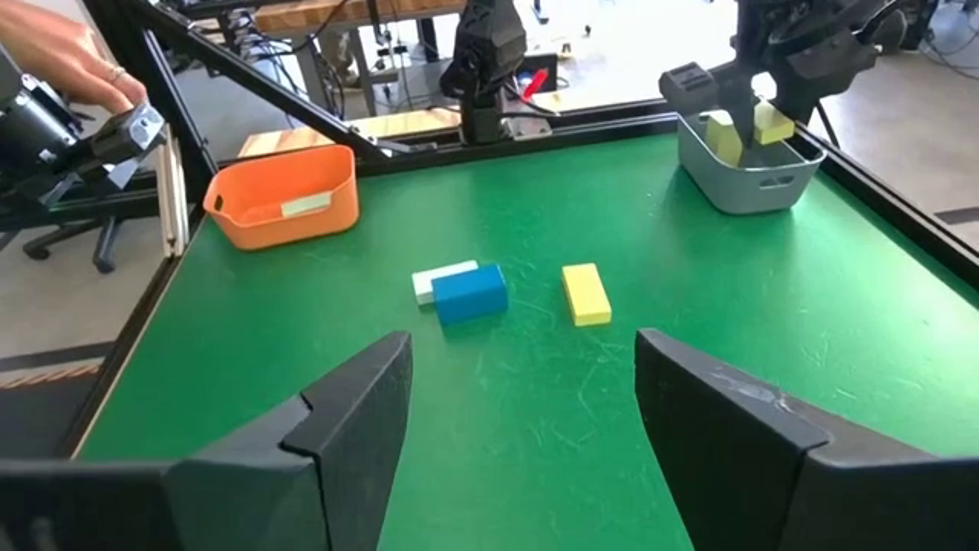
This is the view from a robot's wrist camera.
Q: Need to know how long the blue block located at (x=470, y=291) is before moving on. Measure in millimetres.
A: 60 millimetres
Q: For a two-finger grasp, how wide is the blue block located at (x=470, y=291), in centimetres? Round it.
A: 4 centimetres
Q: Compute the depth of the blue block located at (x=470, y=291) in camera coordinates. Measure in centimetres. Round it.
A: 41 centimetres
